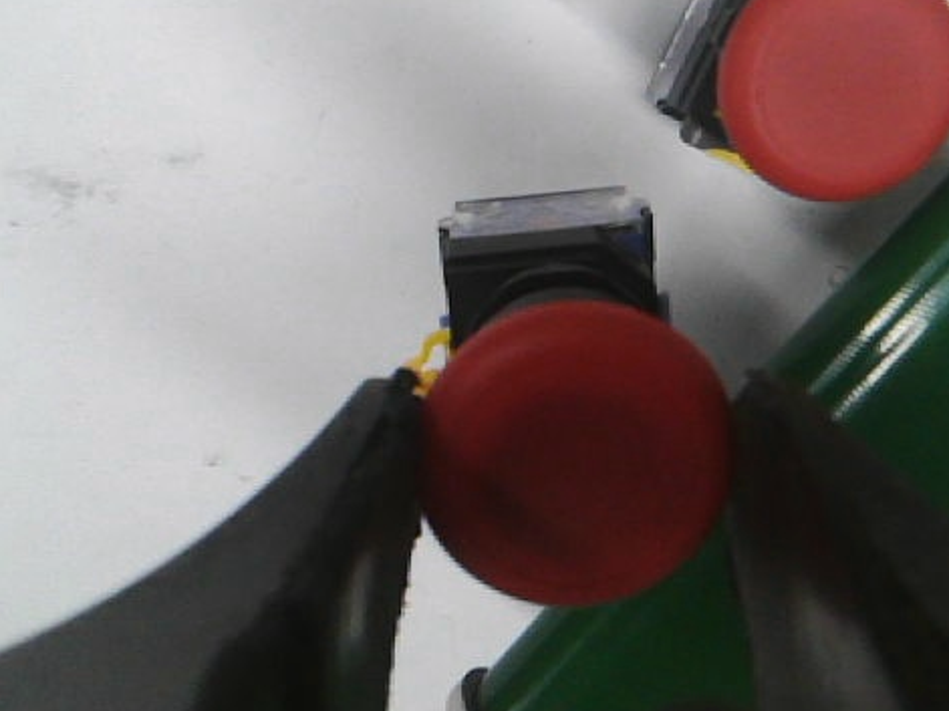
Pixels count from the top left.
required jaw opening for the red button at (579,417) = 3.7 cm.
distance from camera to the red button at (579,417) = 11.8 cm.
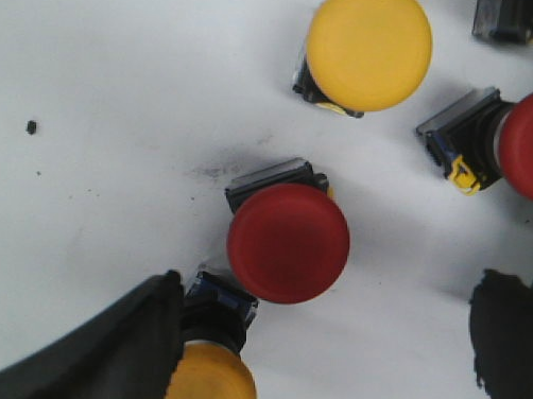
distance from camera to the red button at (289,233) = 15.9 cm.
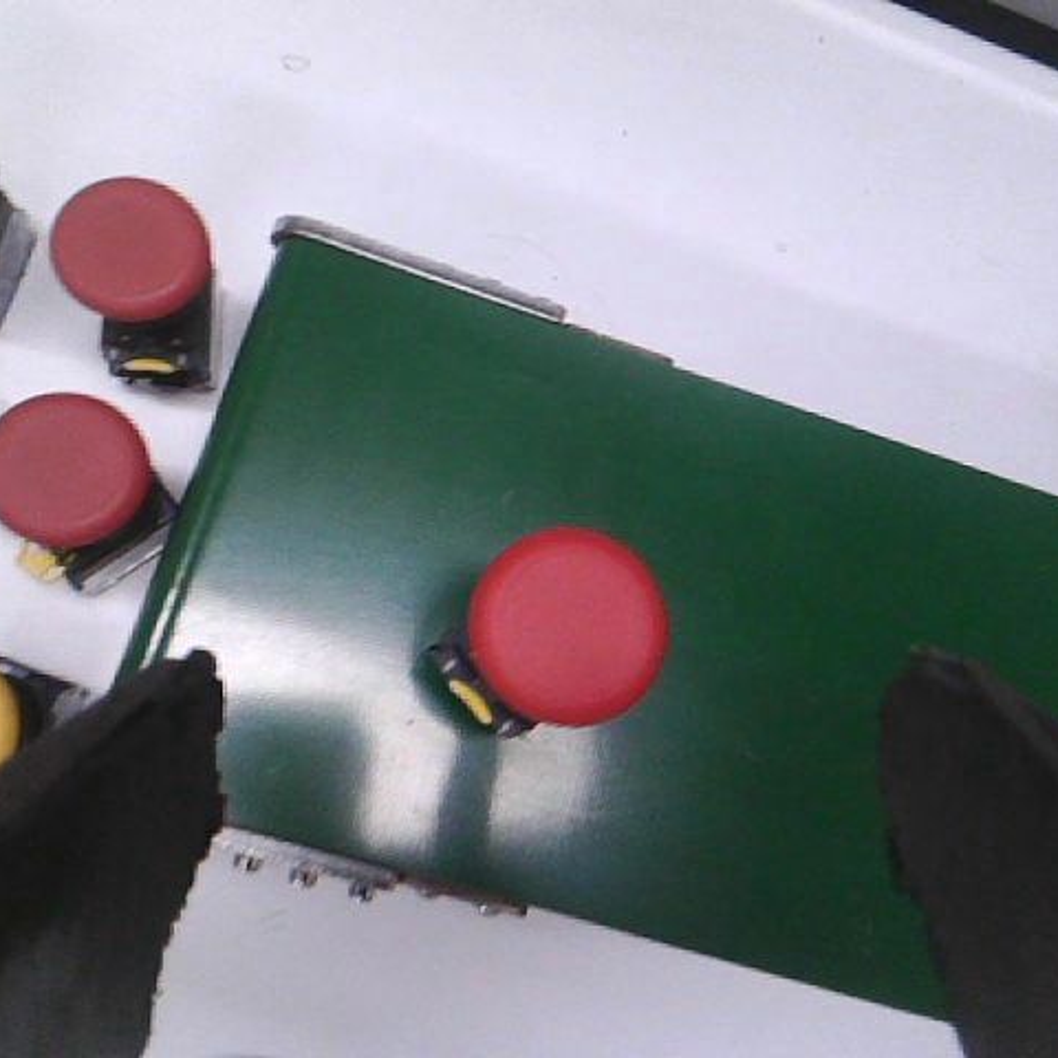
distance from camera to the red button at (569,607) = 20.6 cm.
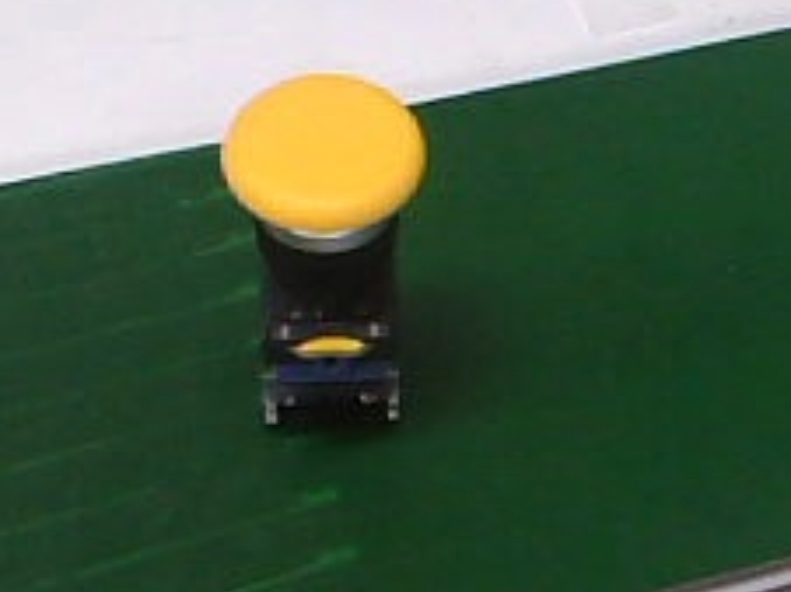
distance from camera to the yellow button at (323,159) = 31.2 cm.
